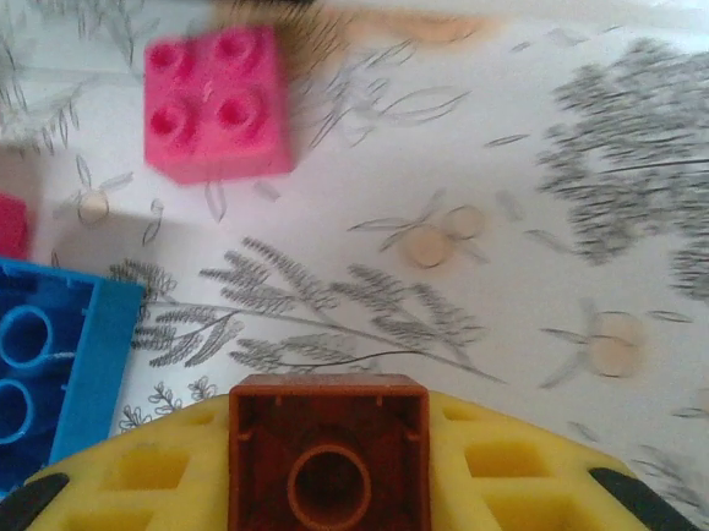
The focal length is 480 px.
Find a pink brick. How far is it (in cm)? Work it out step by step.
Location: (217, 85)
Edge pixels: (208, 34), (220, 178)
Apparent size = √((220 − 208)² + (178 − 34)²) = 144 px
Real size ≈ 3.4 cm
Depth = focal length × real size ÷ apparent size = 480 × 3.4 ÷ 144 = 11.3 cm
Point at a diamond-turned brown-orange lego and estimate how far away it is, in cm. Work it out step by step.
Location: (330, 450)
Edge pixels: (229, 452), (427, 452)
Apparent size = 427 − 229 = 198 px
Real size ≈ 2.9 cm
Depth = focal length × real size ÷ apparent size = 480 × 2.9 ÷ 198 = 7.0 cm
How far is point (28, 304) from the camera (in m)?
0.114
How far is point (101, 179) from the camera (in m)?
0.132
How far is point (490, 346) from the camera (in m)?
0.111
